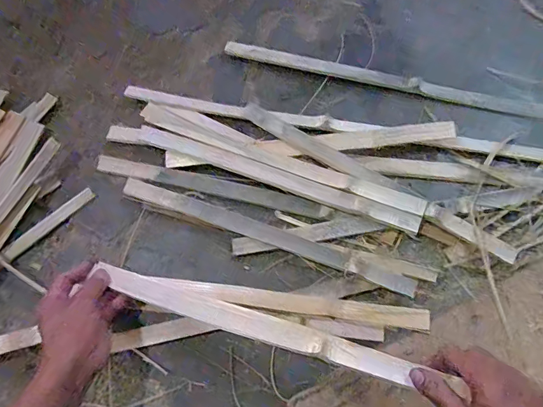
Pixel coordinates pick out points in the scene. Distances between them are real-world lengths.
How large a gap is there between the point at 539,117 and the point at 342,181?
30.5 cm

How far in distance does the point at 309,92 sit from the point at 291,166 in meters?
0.133

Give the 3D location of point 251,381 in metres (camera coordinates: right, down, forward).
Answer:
(-0.023, 0.212, 0.469)

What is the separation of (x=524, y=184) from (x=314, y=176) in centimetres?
27.1

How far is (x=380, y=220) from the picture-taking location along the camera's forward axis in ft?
1.661

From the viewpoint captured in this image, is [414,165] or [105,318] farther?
[414,165]

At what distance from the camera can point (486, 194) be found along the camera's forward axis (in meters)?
0.513

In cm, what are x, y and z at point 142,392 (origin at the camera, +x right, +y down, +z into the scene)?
(-15.4, 22.7, 47.1)

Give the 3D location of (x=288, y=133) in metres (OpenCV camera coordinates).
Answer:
(0.024, -0.097, 0.543)

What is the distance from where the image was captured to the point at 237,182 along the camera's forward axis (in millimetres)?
535

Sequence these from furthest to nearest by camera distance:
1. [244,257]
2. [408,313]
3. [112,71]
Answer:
[112,71] → [244,257] → [408,313]

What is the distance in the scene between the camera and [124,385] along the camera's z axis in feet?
1.550

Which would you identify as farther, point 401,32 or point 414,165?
point 401,32

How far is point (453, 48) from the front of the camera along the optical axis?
1.958 feet

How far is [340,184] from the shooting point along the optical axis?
0.520 meters

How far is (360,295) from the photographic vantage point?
490mm

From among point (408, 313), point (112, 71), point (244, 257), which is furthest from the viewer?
point (112, 71)

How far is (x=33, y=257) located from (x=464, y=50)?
2.240ft

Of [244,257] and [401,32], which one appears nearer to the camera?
[244,257]

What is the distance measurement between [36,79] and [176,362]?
1.509ft

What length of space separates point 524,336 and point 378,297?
15.8 cm

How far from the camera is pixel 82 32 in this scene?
0.568 m

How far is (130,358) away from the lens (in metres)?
0.481
